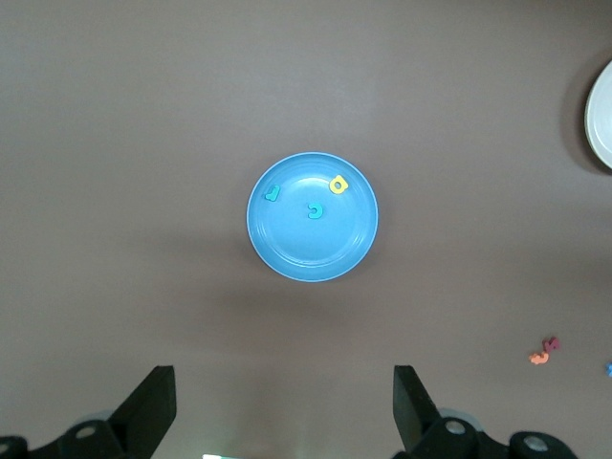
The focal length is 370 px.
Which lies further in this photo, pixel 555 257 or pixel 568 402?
pixel 568 402

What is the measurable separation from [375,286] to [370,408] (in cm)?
22.8

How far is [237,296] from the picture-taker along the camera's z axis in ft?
1.972

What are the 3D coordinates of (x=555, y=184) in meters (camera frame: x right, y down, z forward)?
(0.395, -0.080, 0.590)

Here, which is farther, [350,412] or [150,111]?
[350,412]

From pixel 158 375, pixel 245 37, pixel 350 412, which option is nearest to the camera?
pixel 158 375

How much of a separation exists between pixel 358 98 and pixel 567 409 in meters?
0.669

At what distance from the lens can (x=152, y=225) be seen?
573 millimetres

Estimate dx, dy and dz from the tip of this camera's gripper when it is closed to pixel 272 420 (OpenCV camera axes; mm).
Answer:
(-55, 266, 484)

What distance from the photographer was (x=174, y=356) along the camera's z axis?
2.022ft

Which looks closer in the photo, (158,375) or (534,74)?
(158,375)

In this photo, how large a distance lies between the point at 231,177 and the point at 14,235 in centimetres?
34.8

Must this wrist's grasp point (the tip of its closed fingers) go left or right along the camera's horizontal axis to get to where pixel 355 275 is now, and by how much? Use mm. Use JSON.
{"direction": "right", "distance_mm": 85}

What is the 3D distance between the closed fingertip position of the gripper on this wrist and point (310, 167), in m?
0.429

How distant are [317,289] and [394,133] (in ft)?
0.894

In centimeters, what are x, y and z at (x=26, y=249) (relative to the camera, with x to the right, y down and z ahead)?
(-44.0, 2.4, 57.2)

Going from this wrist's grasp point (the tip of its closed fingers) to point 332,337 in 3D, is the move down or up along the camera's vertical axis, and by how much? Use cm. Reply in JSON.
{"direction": "down", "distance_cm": 11.1}

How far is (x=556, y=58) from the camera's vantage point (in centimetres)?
55.2

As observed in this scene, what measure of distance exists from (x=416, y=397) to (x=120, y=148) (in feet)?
1.843

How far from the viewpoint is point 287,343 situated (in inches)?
24.46

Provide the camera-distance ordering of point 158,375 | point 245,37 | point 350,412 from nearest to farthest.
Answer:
point 158,375
point 245,37
point 350,412

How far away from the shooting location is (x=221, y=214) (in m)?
0.575

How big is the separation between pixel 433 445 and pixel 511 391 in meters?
0.690

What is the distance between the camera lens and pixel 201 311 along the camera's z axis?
0.603m

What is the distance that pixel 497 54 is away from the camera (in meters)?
0.547

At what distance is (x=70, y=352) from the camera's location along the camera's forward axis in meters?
0.607

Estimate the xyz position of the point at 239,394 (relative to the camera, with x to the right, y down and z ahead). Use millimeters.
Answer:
(-120, 277, 636)
